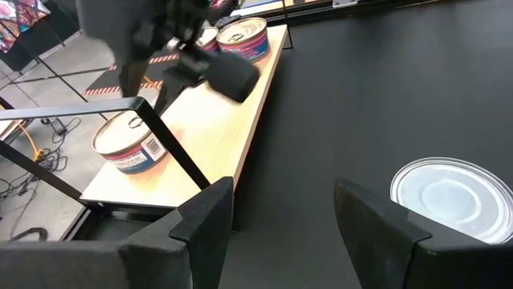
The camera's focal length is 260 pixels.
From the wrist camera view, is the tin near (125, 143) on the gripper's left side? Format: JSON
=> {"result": true}
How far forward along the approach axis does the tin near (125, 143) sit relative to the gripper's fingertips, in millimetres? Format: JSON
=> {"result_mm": 187}
